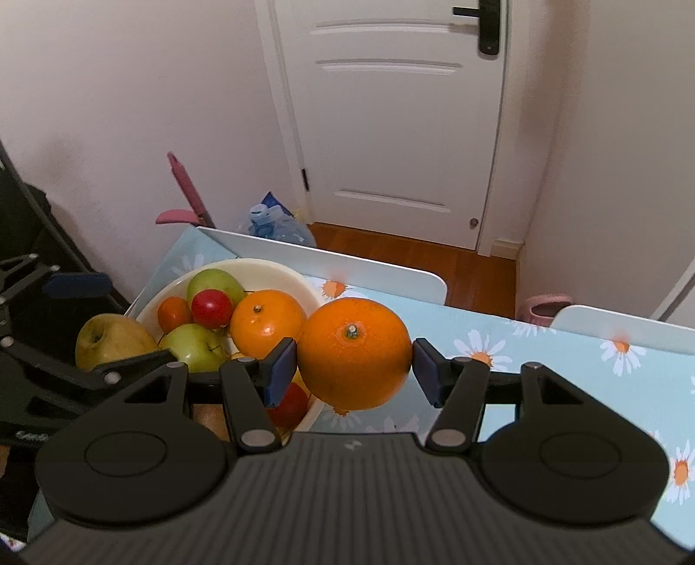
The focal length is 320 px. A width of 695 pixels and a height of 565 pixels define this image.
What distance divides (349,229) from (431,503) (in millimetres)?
1507

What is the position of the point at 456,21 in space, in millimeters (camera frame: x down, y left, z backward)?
(-730, -313, -722)

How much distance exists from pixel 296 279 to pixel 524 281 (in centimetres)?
107.7

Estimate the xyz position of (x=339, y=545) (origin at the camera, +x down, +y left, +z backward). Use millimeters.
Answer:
(38, 2, -32)

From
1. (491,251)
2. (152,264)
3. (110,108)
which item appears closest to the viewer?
(110,108)

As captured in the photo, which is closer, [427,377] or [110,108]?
[427,377]

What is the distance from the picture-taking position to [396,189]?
1276 mm

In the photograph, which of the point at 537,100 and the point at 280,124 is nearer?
the point at 537,100

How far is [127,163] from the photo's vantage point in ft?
2.084

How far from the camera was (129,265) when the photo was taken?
71.1 centimetres

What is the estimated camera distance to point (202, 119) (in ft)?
2.746

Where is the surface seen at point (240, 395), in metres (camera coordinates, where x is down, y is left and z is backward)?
(0.032, 0.028, -0.073)

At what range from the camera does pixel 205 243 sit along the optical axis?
33.0cm

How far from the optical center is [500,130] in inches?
36.62

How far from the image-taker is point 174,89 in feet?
2.295

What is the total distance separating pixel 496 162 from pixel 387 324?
1.098 meters

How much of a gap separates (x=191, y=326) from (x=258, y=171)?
1.061 metres

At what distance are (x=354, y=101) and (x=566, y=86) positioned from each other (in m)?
0.724

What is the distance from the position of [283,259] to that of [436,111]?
0.906 metres

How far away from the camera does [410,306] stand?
11.33 inches

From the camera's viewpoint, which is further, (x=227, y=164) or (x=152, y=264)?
(x=227, y=164)

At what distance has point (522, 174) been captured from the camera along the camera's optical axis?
1.014 m

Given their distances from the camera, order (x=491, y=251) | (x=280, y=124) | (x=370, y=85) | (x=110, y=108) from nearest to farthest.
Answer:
(x=110, y=108) < (x=370, y=85) < (x=280, y=124) < (x=491, y=251)
